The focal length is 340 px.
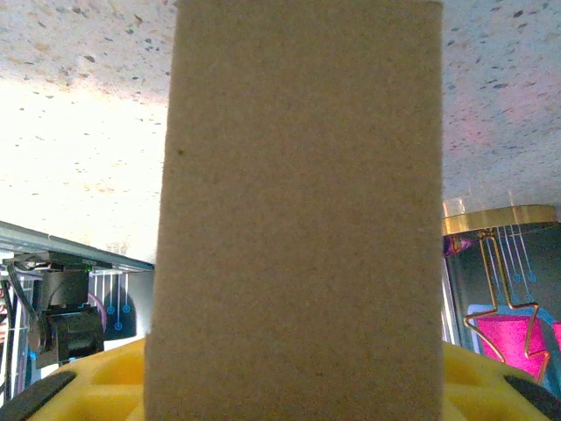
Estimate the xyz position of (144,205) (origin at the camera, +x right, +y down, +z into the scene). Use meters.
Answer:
(-0.104, -0.003, 0.260)

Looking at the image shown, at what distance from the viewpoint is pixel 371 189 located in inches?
2.14

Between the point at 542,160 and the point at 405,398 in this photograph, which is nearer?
the point at 405,398

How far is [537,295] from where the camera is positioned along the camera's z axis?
60.9 cm

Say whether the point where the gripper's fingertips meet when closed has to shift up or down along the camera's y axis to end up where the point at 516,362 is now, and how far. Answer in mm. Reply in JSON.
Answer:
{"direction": "down", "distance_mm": 177}

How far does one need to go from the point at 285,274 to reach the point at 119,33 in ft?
0.27

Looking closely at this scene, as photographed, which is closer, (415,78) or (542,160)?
(415,78)

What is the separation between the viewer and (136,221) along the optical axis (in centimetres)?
31.1

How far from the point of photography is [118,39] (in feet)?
0.31

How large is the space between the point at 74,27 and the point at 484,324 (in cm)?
60.5

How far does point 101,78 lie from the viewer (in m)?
0.11

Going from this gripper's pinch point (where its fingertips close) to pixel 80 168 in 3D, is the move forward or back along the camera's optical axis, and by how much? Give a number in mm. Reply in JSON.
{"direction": "forward", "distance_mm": 86}

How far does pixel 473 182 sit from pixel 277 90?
26.2 centimetres

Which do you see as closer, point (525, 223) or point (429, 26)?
point (429, 26)

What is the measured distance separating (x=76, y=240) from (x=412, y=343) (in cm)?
40.9

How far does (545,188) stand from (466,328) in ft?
2.01

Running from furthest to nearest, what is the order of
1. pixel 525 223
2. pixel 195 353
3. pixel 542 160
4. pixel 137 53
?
pixel 525 223
pixel 542 160
pixel 137 53
pixel 195 353

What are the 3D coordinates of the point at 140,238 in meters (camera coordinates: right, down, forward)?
(-0.161, 0.032, 0.392)

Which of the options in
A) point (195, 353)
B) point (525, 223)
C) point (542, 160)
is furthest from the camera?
point (525, 223)

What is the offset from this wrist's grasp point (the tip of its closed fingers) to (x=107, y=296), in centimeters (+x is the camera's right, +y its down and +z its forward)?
(-42.4, 17.6, 73.5)

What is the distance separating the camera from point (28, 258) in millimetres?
443

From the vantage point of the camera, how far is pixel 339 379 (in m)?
0.05

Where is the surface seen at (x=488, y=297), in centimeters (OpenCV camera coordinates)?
(45.3, 19.1, 73.6)

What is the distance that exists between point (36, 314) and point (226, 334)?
559 millimetres

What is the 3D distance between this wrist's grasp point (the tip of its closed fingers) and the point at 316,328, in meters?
0.04

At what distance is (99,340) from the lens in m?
0.52

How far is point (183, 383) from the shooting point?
52 mm
